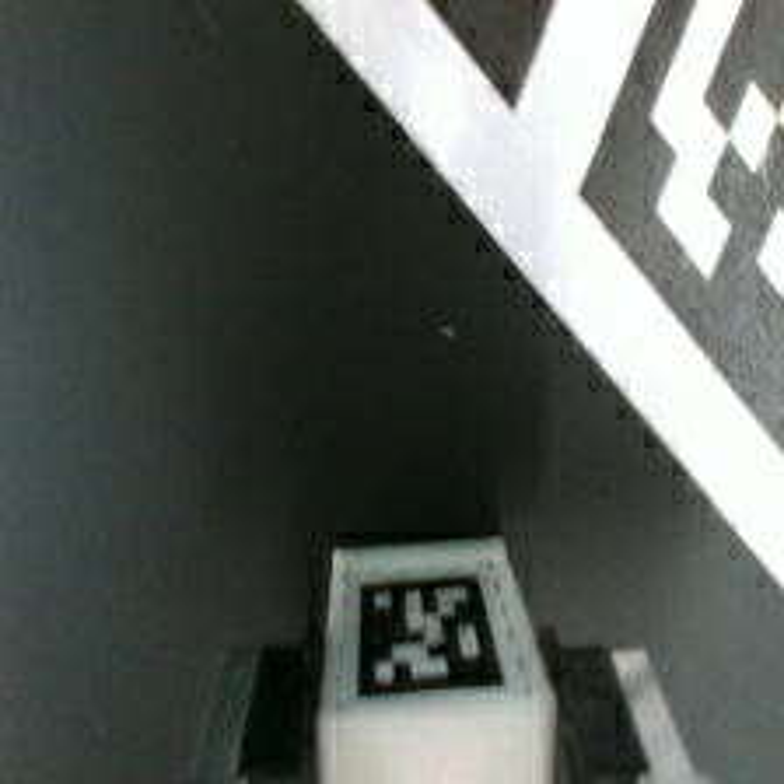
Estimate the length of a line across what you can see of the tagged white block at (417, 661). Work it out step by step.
Actual size ≈ 2.8 cm
Edge pixels: (327, 661), (540, 661)
Size in the image = 540 - 327 = 213 px
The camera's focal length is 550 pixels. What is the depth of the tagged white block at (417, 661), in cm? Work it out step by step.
Distance from the camera = focal length × actual size / size in the image = 550 × 2.8 / 213 = 7.2 cm
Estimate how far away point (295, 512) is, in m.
0.097
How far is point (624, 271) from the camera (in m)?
0.094
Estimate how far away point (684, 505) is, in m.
0.100
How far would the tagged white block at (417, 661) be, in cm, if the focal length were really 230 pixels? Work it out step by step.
Distance from the camera = focal length × actual size / size in the image = 230 × 2.8 / 213 = 3.0 cm
